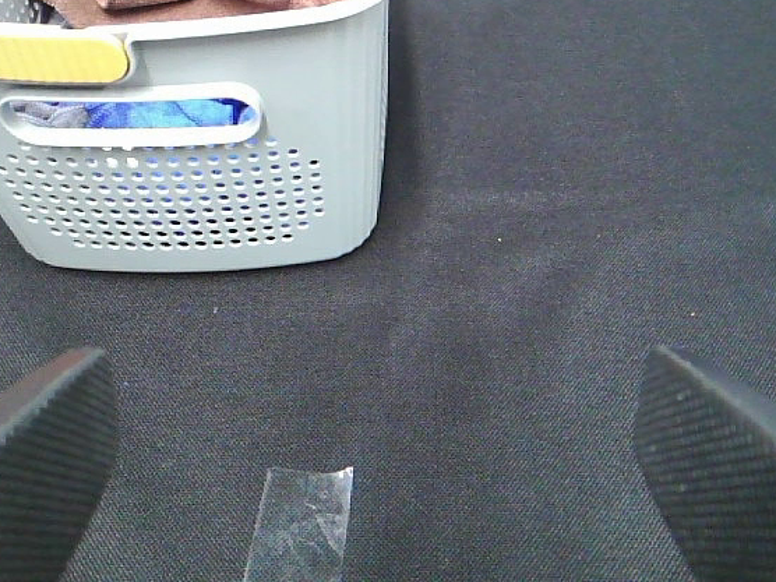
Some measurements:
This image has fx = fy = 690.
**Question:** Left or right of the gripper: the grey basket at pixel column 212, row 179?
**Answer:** Left.

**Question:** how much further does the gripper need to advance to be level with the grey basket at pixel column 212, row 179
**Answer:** About 248 millimetres.

